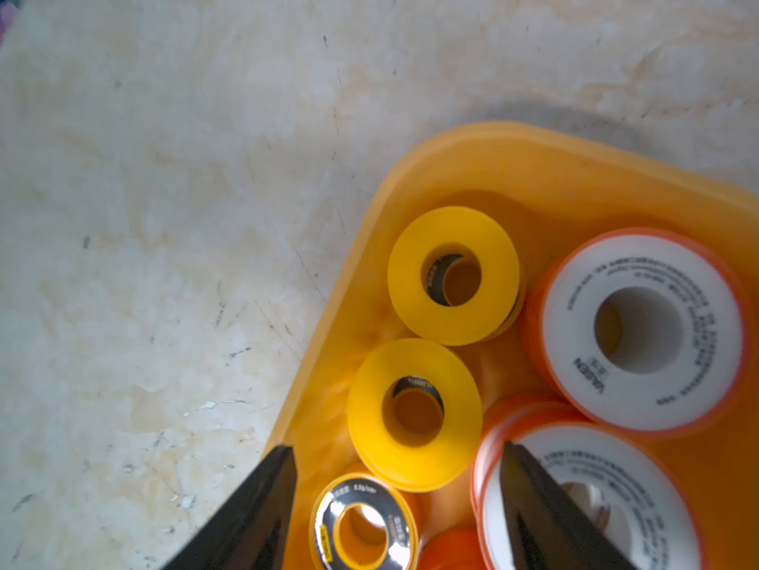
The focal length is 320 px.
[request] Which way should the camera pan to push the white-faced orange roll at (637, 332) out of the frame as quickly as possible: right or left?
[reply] Left
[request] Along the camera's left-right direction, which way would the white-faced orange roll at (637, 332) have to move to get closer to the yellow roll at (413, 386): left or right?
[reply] Left
